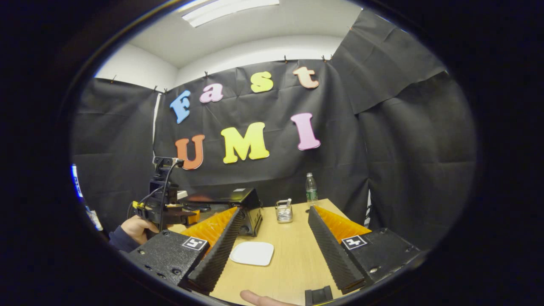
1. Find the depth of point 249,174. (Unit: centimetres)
It's 96.9 cm away.
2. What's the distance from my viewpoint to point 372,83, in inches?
24.1 in, roughly.
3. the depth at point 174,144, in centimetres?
I'd say 103.0 cm.
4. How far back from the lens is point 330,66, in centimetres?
The camera is 101.6 cm from point 330,66.
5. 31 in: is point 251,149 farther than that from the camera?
yes
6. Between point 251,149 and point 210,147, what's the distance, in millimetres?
roughly 346 mm
